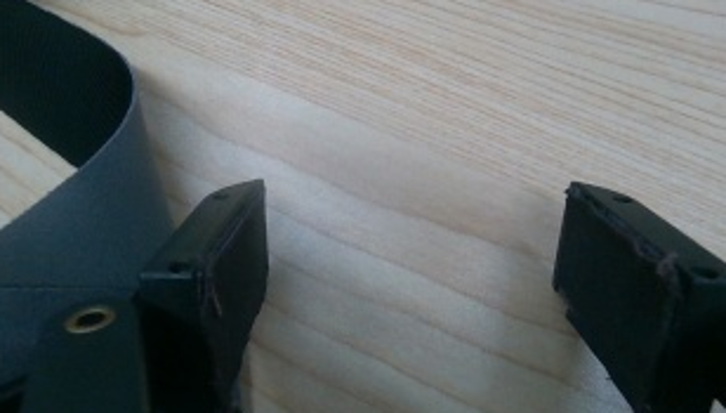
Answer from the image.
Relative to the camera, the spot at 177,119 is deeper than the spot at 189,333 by 0.06m.
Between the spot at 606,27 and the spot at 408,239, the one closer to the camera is the spot at 408,239.
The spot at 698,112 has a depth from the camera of 0.13m.
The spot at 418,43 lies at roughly 0.14m from the camera.
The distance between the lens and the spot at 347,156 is 0.12m.
